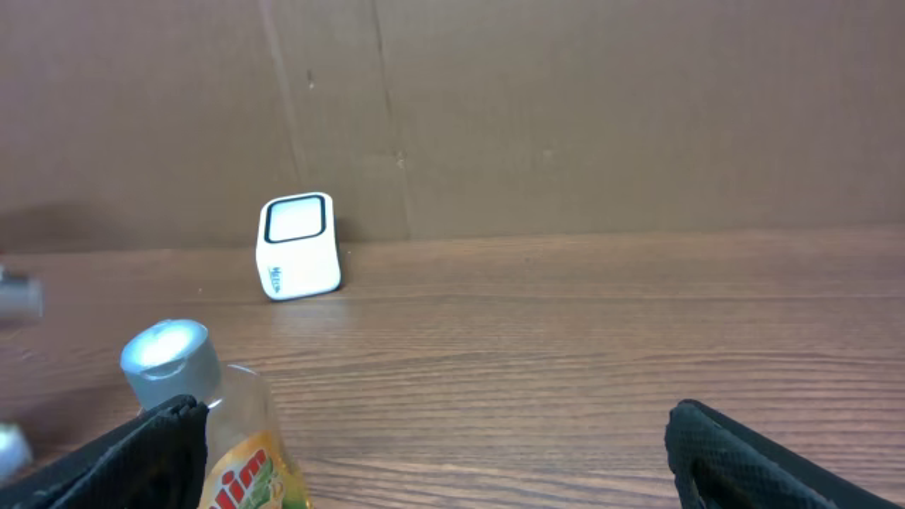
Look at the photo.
Right now, the bottle cap at (167,359) is 5.6 inches from the gripper tips.
